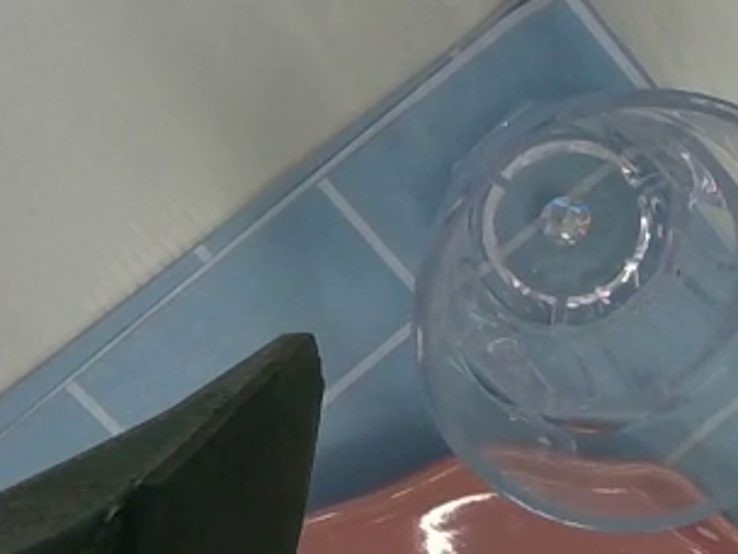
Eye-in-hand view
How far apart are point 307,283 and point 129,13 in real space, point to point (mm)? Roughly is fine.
approximately 78 millimetres
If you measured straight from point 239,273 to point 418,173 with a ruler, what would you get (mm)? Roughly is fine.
approximately 52 millimetres
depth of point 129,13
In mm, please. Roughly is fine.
approximately 238 millimetres
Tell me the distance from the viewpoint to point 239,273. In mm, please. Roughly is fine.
approximately 252 millimetres
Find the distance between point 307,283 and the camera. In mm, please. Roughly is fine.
approximately 253 millimetres
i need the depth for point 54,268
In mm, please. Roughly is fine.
approximately 252 millimetres
